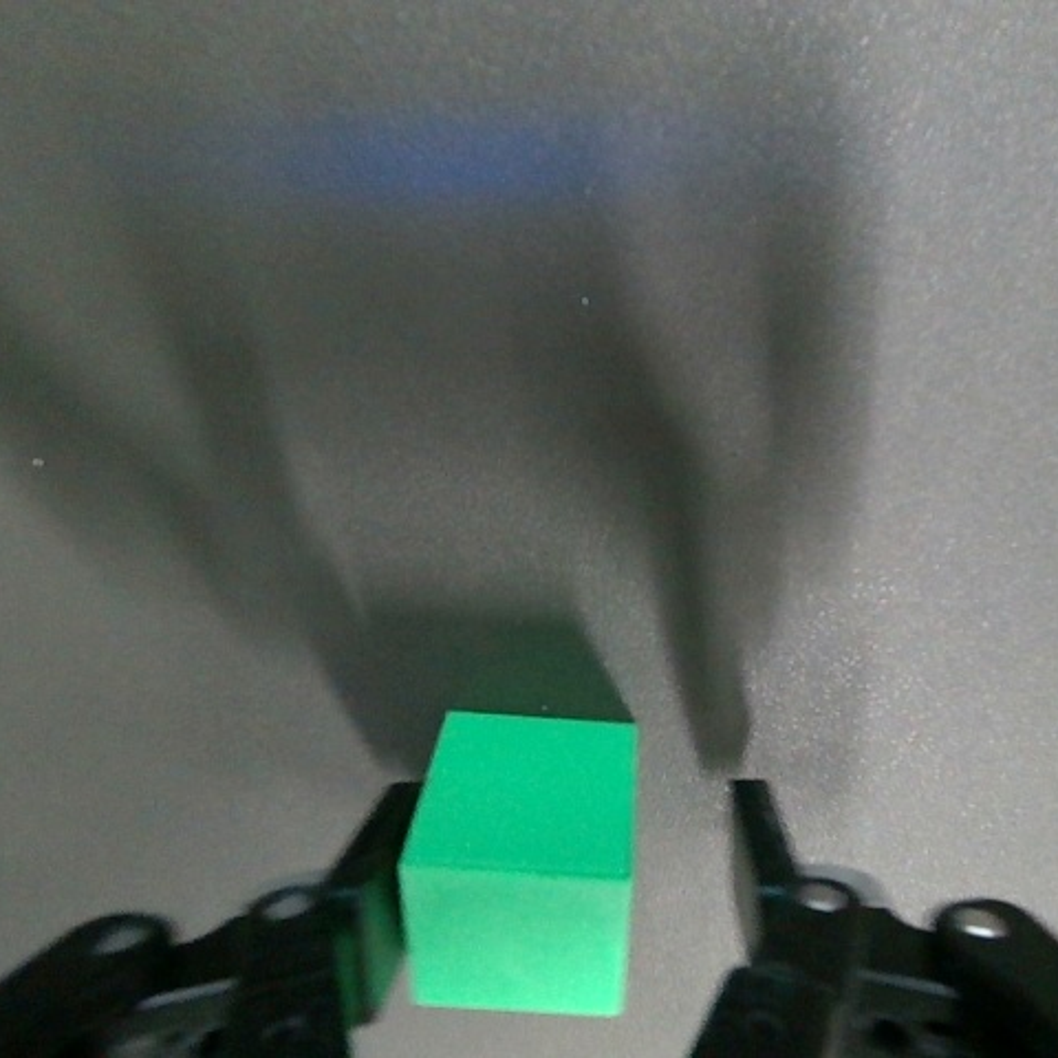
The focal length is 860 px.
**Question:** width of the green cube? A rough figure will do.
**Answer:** 33 mm

